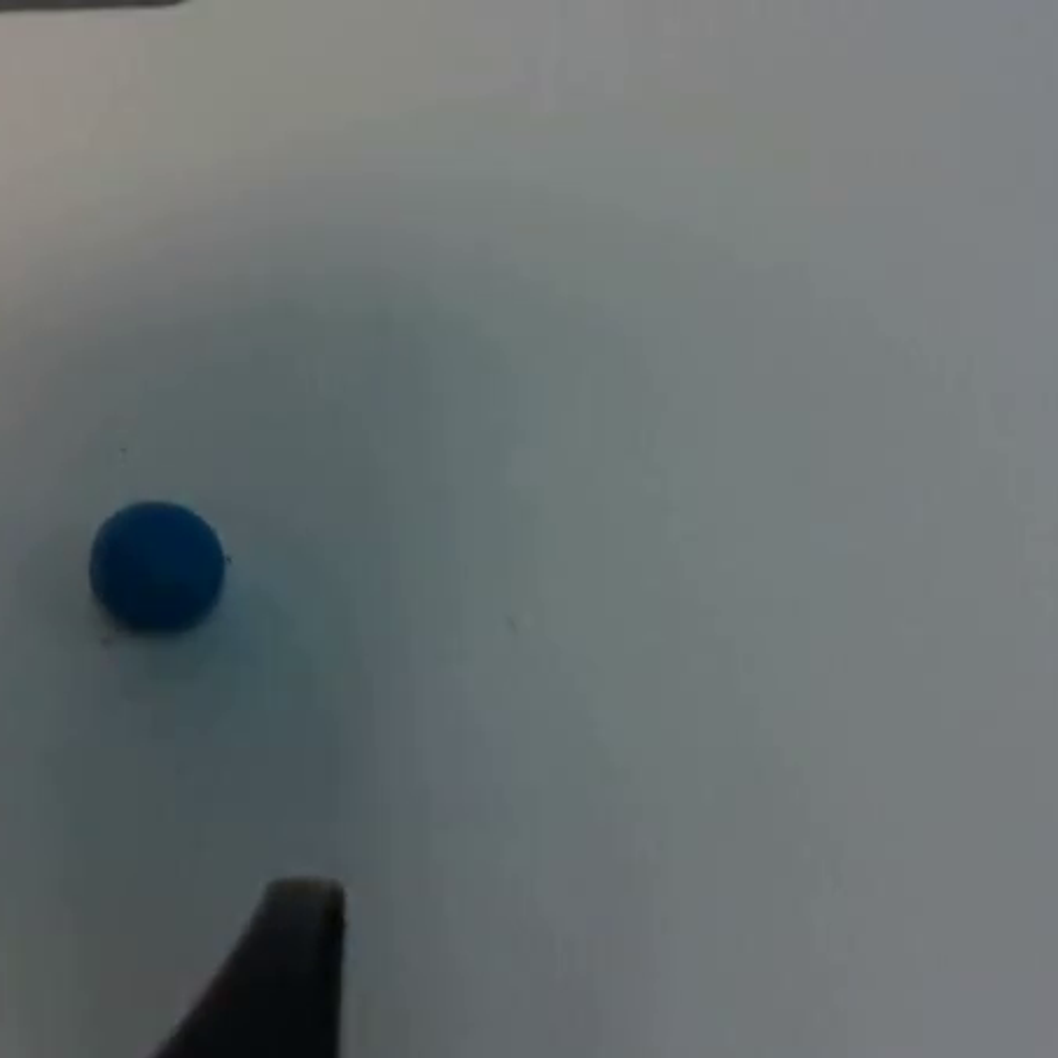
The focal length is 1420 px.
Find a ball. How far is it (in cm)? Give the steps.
Pixel: (157, 568)
Edges: (89, 567), (225, 567)
Span in the image = 225 − 89 = 136 px
Physical span ≈ 4.3 cm
Distance from the camera = focal length × physical span ÷ span in the image = 1420 × 4.3 ÷ 136 = 44.9 cm
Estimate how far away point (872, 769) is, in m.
0.452
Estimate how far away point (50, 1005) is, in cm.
42.3
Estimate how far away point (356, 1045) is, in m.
0.416
